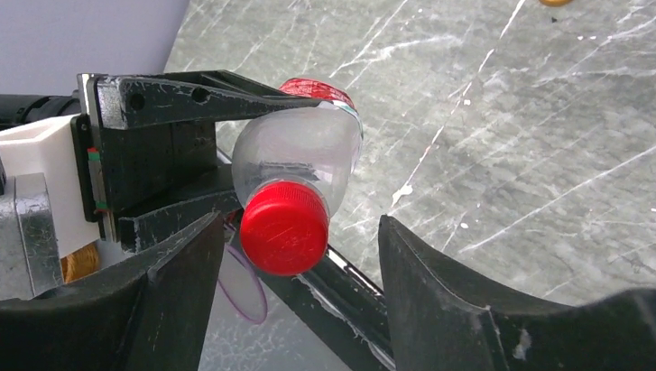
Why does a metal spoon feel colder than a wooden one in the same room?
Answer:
Metal conducts heat away from your hand faster than wood does.
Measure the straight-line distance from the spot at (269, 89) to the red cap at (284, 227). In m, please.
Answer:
0.124
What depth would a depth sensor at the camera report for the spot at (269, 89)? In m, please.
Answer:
0.235
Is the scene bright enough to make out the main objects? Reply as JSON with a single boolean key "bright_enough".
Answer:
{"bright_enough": true}
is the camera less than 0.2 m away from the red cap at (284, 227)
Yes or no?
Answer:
yes
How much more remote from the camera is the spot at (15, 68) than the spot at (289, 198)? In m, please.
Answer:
0.414
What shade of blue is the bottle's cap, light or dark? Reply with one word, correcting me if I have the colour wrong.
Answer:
Red
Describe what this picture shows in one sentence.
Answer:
A black gripper holds a clear plastic bottle with a red cap above a grey, marble-patterned surface, with two dark gripper fingers at the bottom edge of the view.
